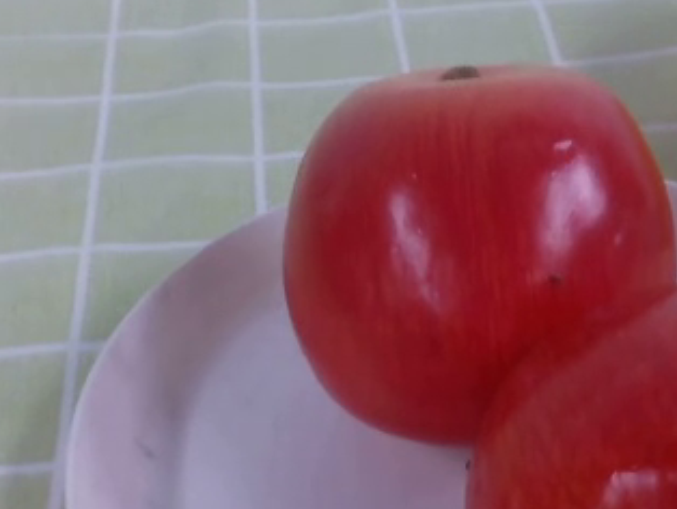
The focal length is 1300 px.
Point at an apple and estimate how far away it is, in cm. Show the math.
Position in the image: (481, 208)
Endpoints: (302, 349), (621, 105)
Apparent size = √((621 − 302)² + (349 − 105)²) = 402 px
True size ≈ 7.7 cm
Distance from the camera = focal length × true size ÷ apparent size = 1300 × 7.7 ÷ 402 = 24.9 cm
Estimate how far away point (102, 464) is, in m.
0.28
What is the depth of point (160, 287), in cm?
30.6
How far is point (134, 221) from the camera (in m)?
0.36
